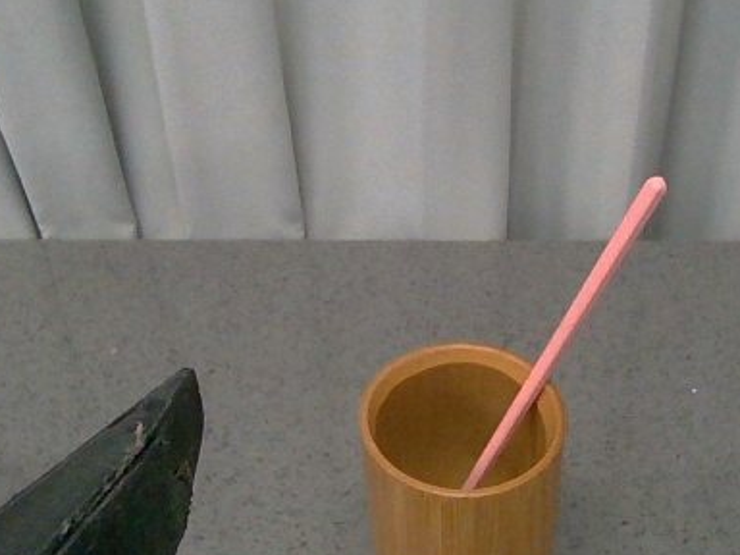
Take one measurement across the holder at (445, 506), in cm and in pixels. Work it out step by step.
Actual size ≈ 7.2 cm
Edges: (370, 506), (557, 506)
Size in pixels = 557 - 370 = 187 px
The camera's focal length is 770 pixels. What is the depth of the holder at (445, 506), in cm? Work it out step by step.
Distance = focal length × actual size / size in pixels = 770 × 7.2 / 187 = 29.6 cm
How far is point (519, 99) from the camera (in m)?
0.612
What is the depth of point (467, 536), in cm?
27.9
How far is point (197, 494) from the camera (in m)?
0.420
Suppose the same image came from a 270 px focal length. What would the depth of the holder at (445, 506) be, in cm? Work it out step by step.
Distance = focal length × actual size / size in pixels = 270 × 7.2 / 187 = 10.4 cm
